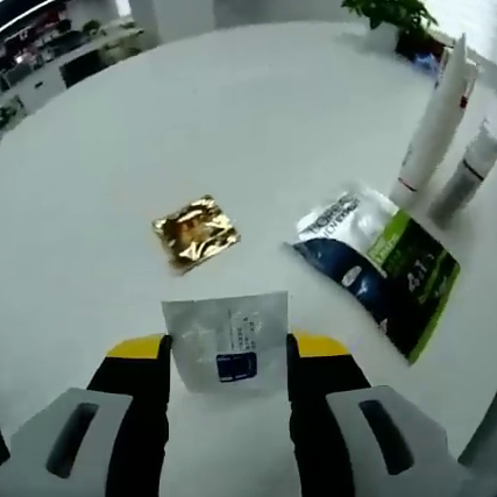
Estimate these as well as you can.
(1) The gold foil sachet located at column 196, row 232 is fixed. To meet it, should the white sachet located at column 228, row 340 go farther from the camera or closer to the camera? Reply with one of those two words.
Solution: farther
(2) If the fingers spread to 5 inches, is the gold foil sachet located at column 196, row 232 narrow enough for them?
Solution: Yes.
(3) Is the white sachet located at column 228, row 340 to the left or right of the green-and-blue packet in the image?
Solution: left
